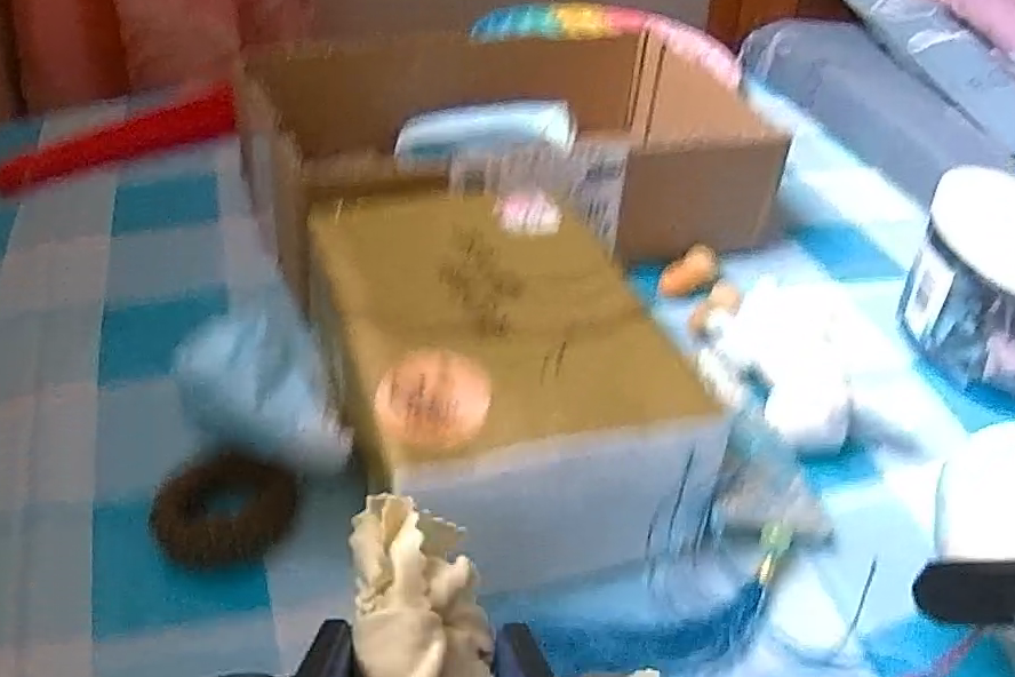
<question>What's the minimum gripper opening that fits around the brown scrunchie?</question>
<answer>roughly 5 cm</answer>
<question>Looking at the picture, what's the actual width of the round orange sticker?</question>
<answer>roughly 3 cm</answer>
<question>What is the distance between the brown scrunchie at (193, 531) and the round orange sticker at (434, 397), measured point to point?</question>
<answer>roughly 9 cm</answer>
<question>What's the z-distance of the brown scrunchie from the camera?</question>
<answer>roughly 25 cm</answer>
